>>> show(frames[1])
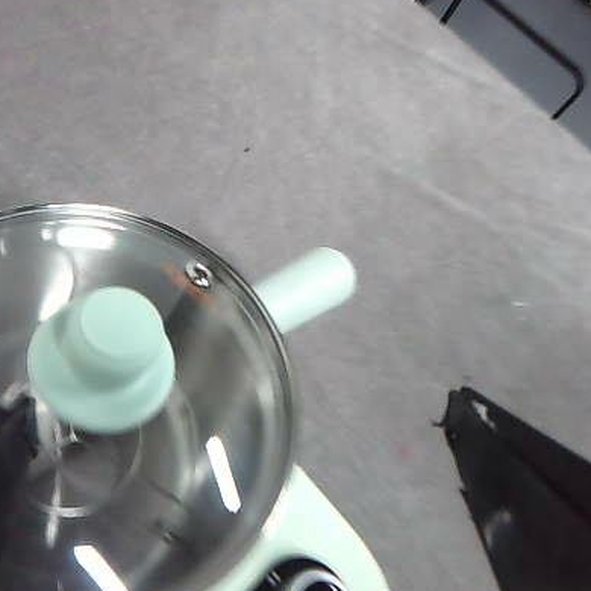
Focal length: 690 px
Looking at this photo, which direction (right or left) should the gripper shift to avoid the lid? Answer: Right
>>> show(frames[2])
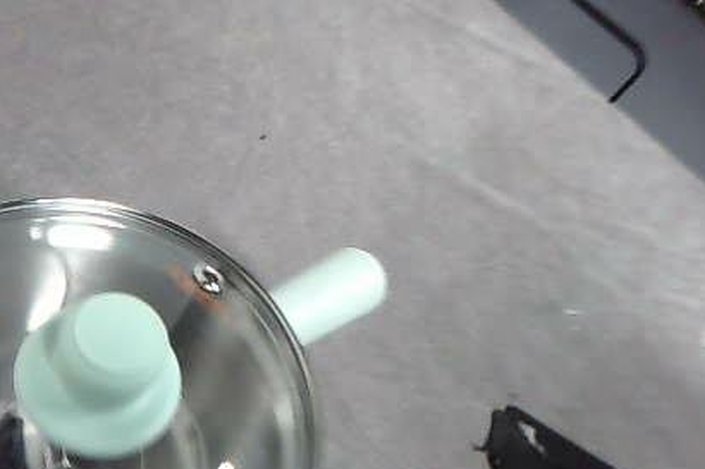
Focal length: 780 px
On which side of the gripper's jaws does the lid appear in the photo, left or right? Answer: Left
